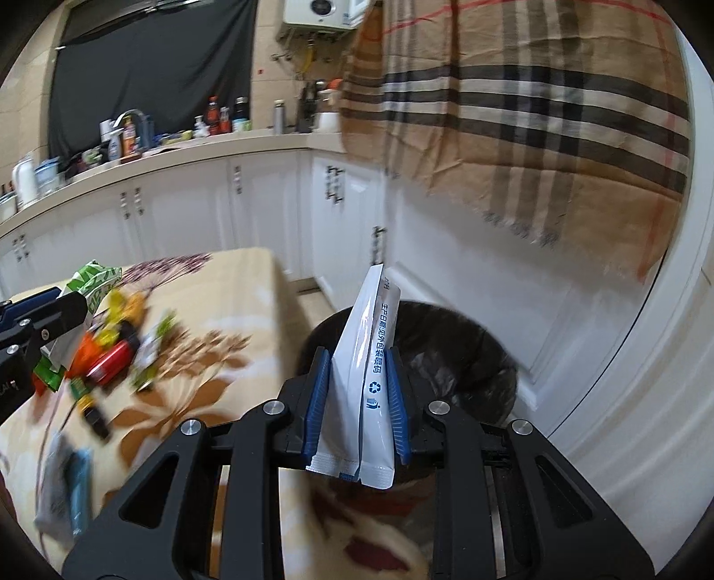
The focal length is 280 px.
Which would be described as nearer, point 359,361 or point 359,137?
point 359,361

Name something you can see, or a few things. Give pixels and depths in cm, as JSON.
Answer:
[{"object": "floral tablecloth", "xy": [232, 290], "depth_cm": 31.0}, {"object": "folded white packet", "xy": [368, 370], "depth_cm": 11.3}]

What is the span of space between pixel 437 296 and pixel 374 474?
480 mm

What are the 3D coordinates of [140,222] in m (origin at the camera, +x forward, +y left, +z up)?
(0.866, 0.919, 0.273)

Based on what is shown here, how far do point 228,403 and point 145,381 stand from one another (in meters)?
0.09

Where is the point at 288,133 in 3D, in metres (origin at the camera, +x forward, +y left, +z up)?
(1.410, 0.418, 0.915)

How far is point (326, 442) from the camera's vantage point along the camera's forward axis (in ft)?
0.32

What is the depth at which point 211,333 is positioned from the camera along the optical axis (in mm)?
244

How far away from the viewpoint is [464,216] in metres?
0.43

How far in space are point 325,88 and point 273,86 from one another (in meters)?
0.32

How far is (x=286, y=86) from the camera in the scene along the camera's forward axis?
1275 mm

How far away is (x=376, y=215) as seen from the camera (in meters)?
0.69

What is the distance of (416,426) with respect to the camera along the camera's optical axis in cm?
7.0

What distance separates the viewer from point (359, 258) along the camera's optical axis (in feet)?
2.78

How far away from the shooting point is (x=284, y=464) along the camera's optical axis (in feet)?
0.20

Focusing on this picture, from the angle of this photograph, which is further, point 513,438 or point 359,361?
point 359,361

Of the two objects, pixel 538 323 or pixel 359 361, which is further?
pixel 538 323

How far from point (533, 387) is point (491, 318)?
13.9 centimetres
